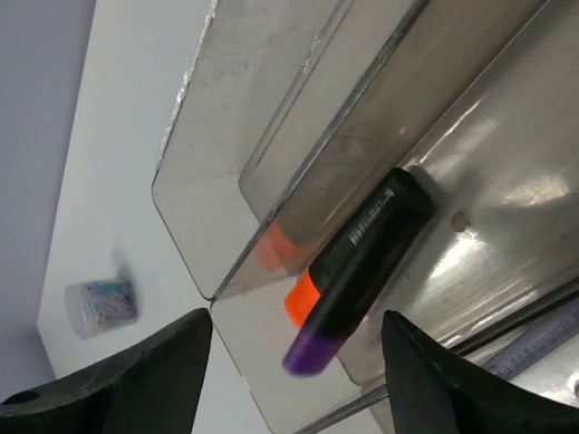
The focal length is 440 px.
Prompt: need width of the purple-tipped marker located at [364, 269]
[A] 3.7 cm [B] 1.9 cm [C] 0.5 cm [D] 1.0 cm
Response: A

Prompt: How far into the scene is the tray located at [224, 144], counting from the camera?
[A] 16.5 cm [B] 11.1 cm [C] 24.6 cm
Response: C

Prompt: Checking: how far is the tray located at [224, 144] from the purple-tipped marker located at [364, 269]?
[A] 11.0 cm [B] 16.0 cm [C] 23.2 cm [D] 33.7 cm
Response: A

